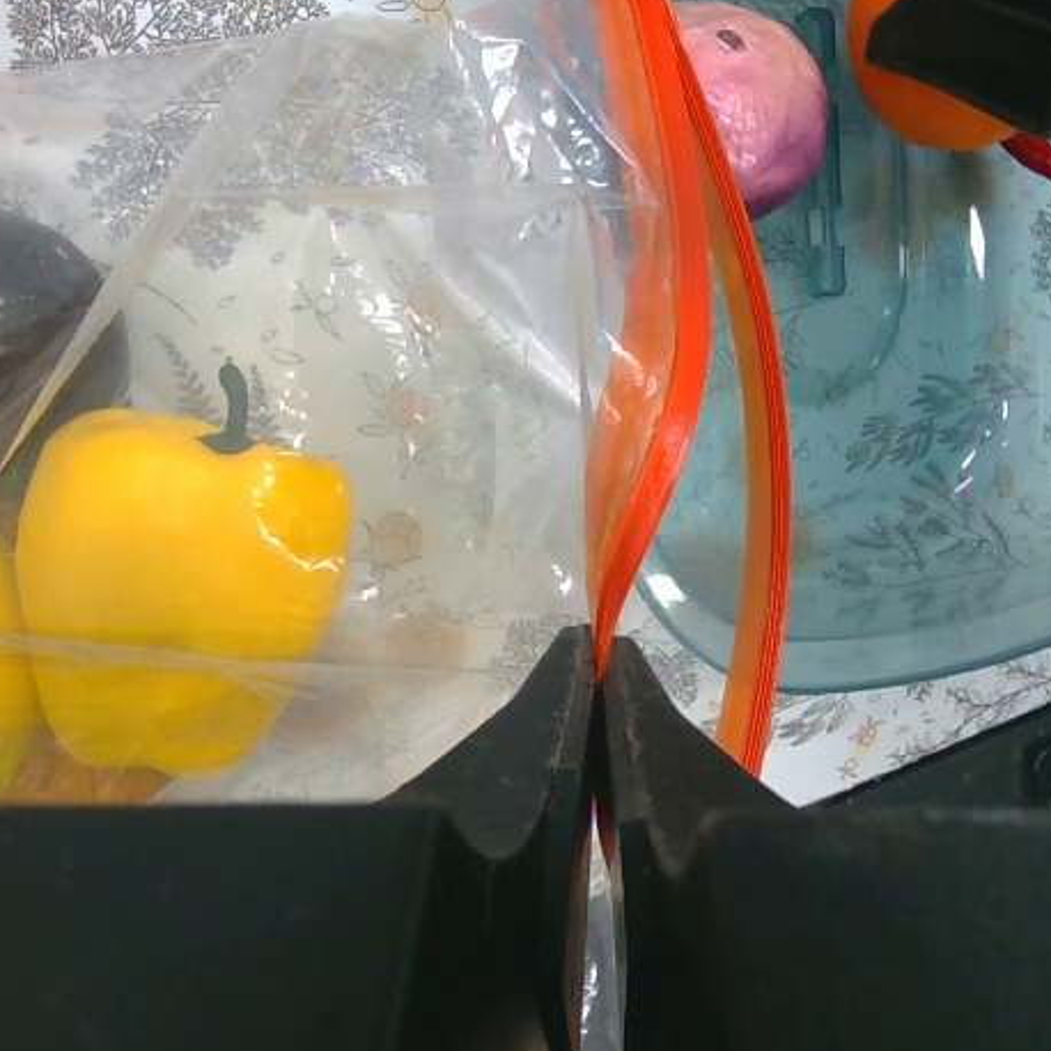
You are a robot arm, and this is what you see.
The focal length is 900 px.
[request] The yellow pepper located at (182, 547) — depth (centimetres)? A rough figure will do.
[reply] 20 cm
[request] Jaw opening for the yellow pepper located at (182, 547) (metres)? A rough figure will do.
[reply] 0.08 m
